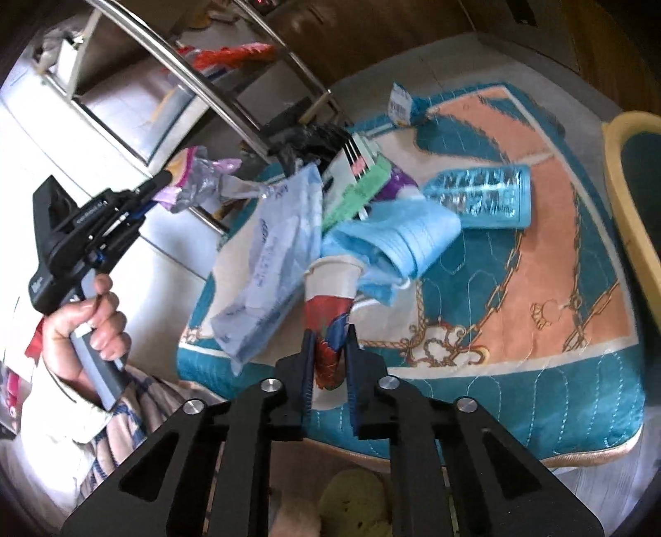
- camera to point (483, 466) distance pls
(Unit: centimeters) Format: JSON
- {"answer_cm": 4.0}
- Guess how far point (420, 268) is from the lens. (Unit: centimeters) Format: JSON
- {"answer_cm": 14.8}
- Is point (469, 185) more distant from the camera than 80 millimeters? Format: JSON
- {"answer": true}
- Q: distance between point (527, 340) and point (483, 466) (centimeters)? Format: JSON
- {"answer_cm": 9.3}
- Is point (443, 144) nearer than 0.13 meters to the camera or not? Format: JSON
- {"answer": false}
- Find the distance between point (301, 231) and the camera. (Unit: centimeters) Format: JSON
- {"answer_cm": 20.2}
